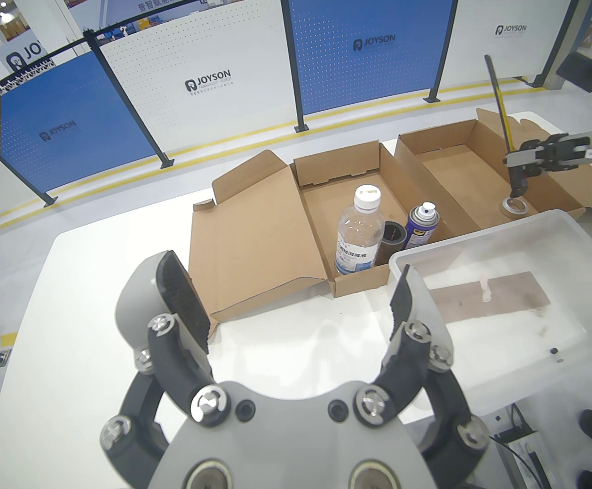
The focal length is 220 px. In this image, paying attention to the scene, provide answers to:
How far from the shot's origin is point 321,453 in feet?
0.167

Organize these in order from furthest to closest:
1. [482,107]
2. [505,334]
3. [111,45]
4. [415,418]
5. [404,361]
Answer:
1. [482,107]
2. [111,45]
3. [505,334]
4. [415,418]
5. [404,361]

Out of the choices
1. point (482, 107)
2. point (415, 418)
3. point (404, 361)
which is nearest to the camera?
point (404, 361)

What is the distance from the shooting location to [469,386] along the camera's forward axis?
0.287m

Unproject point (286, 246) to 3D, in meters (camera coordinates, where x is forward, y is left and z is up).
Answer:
(0.394, 0.010, 0.014)

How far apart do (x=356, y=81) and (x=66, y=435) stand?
2.854 meters

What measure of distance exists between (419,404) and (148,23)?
8.532 feet

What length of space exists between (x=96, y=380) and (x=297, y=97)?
98.60 inches

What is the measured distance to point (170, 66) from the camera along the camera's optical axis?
1.728 metres

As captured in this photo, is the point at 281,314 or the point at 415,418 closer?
the point at 415,418

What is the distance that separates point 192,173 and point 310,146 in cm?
119.2

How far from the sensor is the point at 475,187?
0.476 metres

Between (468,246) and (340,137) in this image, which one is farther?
(340,137)

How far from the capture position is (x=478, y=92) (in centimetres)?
221.0

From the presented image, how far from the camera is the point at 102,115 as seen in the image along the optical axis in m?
1.884

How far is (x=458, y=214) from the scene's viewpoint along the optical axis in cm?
38.8

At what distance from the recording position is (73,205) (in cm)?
224.0

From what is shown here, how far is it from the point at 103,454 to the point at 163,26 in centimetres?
244.9

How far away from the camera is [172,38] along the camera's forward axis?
1.586m

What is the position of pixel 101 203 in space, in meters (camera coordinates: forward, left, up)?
(2.154, 1.941, 0.520)

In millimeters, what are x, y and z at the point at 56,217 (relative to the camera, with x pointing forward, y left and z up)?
(2177, 2488, 391)

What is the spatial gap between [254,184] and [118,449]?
522 mm

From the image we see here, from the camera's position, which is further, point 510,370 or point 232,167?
point 232,167
